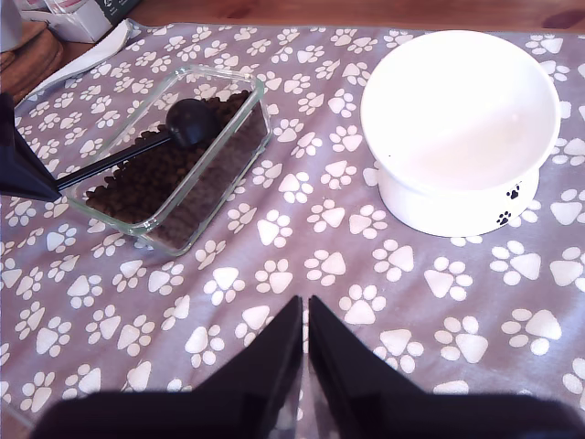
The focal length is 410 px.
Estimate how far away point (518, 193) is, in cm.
30.0
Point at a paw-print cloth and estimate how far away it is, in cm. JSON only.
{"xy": [473, 313], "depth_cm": 27.6}
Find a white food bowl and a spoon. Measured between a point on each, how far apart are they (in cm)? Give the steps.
White food bowl: pixel (462, 109), depth ≈ 31.3 cm
Spoon: pixel (192, 123), depth ≈ 38.4 cm
Difference across the image ≈ 22.2 cm
Depth difference = 38.4 - 31.3 = 7.1 cm
Straight-line distance = √(difference across the image² + depth difference²) = √(22.2² + 7.1²) = 23.3 cm
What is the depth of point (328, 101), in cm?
42.4
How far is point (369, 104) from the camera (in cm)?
29.6
